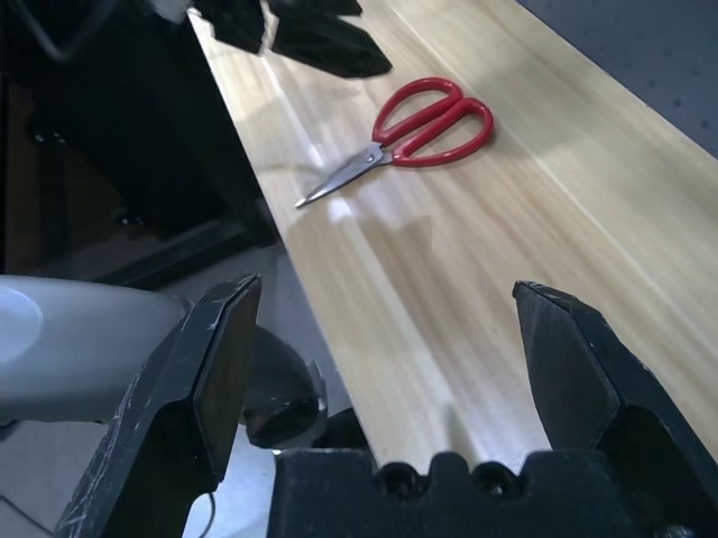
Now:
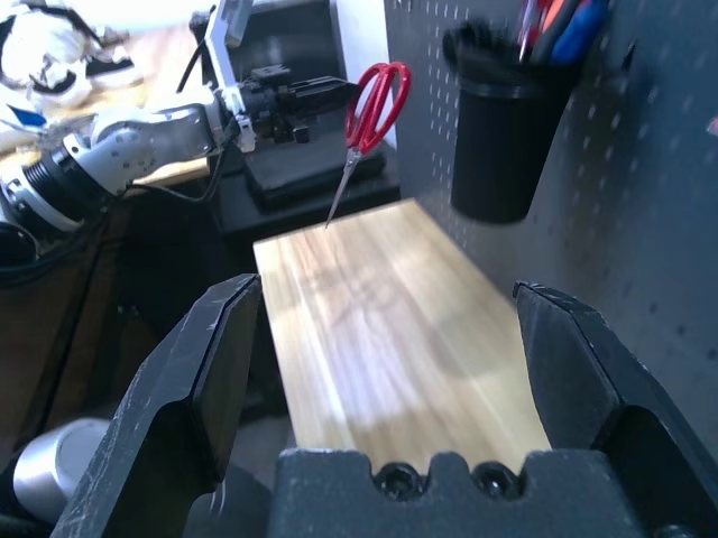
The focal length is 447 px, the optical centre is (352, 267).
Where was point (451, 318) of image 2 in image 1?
[494, 80]
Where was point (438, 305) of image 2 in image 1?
[471, 63]
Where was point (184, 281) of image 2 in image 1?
[110, 90]
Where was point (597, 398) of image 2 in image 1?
on the gripper
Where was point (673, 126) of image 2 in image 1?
out of view
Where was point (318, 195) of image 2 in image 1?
out of view
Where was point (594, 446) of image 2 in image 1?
on the gripper
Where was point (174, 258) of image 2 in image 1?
[85, 55]
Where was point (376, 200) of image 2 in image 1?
out of view
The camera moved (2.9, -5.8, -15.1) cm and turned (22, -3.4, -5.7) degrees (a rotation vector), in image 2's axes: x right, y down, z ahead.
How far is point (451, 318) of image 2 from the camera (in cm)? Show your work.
Match in image 1: (494, 80)
Lens distortion: small
Corrected for the turn = (494, 80) rotated by (-22, 3.4, 5.7) degrees = (521, 275)
Parallax in x = 521 - 451 = 70 px
Pixels from centre = 521 - 352 = 169 px
Depth = (focal length * move right - pixels from centre * move ahead) / parallax = (447 * 2.9 - 169 * (-15.1)) / 70 = (1296.3 - (-2551.9)) / 70 = 3848.2 / 70 = 55.0 cm
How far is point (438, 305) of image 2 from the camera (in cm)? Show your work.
Match in image 1: (471, 63)
Lens distortion: small
Corrected for the turn = (471, 63) rotated by (-22, 3.4, 5.7) degrees = (499, 258)
Parallax in x = 499 - 438 = 61 px
Pixels from centre = 499 - 352 = 147 px
Depth = (focal length * move right - pixels from centre * move ahead) / parallax = (447 * 2.9 - 147 * (-15.1)) / 61 = (1296.3 - (-2219.7)) / 61 = 3516 / 61 = 57.6 cm
